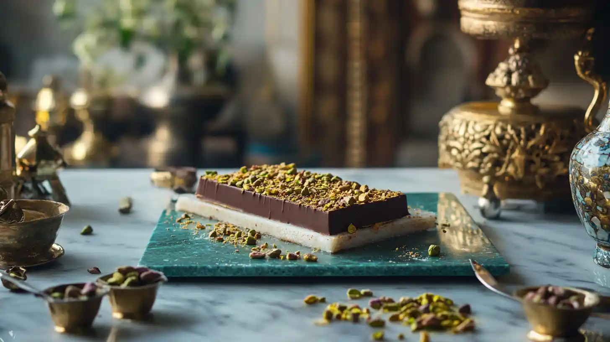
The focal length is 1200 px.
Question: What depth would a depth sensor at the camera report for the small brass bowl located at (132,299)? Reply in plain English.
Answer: 680 mm, roughly.

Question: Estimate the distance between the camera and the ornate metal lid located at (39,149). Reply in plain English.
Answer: I'd estimate 884 mm.

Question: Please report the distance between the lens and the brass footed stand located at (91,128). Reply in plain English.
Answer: 1613 mm from the camera.

